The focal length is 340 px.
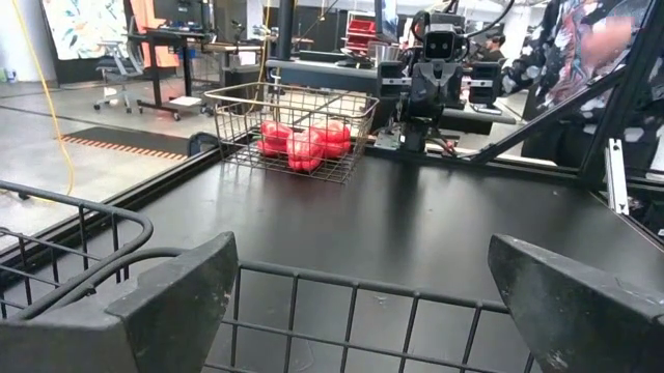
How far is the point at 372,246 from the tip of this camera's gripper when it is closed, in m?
0.309

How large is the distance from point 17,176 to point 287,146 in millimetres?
2818

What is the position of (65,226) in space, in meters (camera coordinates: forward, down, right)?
(0.368, 0.040, -0.298)

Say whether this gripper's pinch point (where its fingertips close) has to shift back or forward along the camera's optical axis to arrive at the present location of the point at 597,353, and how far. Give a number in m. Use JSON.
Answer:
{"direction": "back", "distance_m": 0.041}

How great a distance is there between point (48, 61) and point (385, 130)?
5.515 m

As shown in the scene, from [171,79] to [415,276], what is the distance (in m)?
5.069

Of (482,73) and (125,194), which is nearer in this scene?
(125,194)

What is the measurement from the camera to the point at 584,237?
0.476 metres

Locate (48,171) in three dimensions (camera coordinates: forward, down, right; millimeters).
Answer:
(2508, -145, -2164)

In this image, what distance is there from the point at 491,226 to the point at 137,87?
531.5 centimetres

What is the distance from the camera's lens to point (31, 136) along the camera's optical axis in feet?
10.283

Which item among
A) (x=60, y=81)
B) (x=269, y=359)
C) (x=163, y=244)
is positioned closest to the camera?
(x=269, y=359)

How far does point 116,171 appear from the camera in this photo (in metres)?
2.621

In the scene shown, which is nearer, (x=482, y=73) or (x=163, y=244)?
(x=163, y=244)

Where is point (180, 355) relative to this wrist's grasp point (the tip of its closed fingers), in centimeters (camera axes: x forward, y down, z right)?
(-3.4, 1.8, -4.5)

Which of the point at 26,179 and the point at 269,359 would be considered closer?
the point at 269,359

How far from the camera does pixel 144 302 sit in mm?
63

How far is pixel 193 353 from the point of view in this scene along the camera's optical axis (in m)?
0.081

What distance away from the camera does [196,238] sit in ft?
1.288

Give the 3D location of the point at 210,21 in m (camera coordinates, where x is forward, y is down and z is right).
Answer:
(3.913, -1.991, -1.465)

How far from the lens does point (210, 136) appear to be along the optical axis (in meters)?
0.661

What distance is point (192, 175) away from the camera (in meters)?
0.558

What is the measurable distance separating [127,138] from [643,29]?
3.790 meters

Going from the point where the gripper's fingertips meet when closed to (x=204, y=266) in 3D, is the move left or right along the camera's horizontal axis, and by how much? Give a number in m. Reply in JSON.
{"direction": "left", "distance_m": 0.043}

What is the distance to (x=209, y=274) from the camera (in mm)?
87

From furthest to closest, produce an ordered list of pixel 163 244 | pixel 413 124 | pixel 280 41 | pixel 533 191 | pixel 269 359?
1. pixel 280 41
2. pixel 413 124
3. pixel 533 191
4. pixel 163 244
5. pixel 269 359

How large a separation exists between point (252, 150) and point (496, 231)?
478mm
